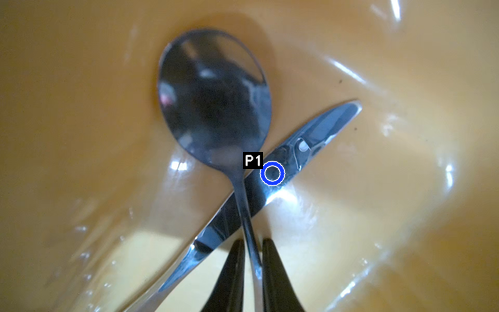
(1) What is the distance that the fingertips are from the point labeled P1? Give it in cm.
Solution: 4.7 centimeters
